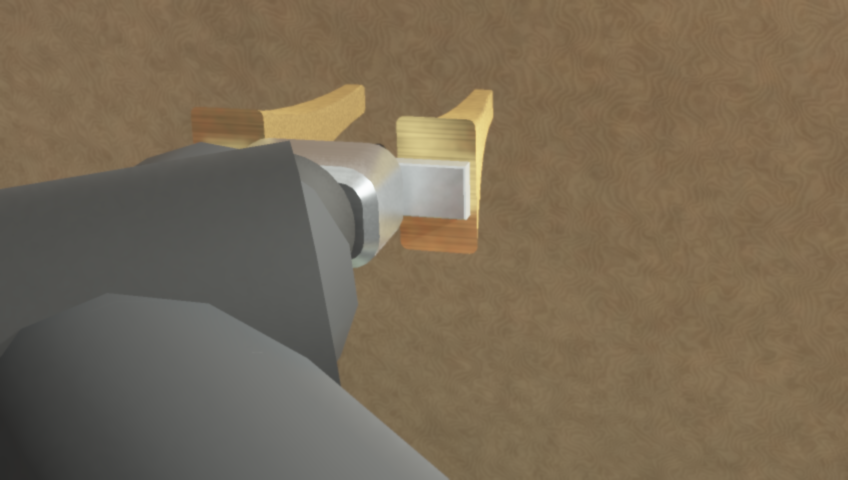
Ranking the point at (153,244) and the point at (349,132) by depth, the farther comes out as the point at (349,132).
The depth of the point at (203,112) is 424 mm.
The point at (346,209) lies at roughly 374 mm from the camera.
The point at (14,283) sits 245 mm from the camera.
